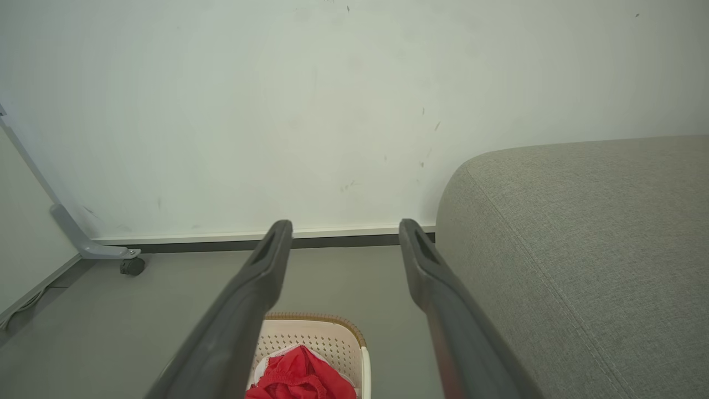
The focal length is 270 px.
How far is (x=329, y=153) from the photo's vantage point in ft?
2.153

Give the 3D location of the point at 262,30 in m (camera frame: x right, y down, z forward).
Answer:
(-0.189, -0.379, 0.523)

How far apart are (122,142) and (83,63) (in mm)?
188

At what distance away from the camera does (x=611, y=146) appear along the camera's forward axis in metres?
0.415

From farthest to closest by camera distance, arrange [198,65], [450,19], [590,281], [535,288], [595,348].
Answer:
[198,65] → [450,19] → [535,288] → [590,281] → [595,348]

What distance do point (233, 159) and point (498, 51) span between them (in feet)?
2.113

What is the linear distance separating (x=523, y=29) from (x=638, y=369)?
579 millimetres

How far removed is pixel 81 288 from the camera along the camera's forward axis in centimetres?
75.9

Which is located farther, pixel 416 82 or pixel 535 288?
pixel 416 82

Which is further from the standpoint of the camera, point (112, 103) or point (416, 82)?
point (112, 103)

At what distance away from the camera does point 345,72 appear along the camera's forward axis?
21.96 inches

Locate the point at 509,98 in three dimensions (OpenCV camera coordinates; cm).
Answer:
(32.6, -25.8, 56.2)

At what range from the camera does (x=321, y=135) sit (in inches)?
24.93

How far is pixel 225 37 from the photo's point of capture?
53.3 centimetres

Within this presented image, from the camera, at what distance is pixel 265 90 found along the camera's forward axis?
58.6 cm

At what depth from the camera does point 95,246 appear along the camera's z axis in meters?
0.775

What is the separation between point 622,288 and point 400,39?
53.0cm

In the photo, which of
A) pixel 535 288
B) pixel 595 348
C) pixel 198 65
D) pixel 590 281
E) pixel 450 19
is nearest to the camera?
pixel 595 348

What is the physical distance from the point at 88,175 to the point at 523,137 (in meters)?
1.159

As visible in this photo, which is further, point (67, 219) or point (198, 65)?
point (67, 219)

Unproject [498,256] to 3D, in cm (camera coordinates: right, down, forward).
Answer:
(18.0, 4.7, 33.6)

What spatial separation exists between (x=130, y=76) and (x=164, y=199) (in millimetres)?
321

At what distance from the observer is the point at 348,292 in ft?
2.208
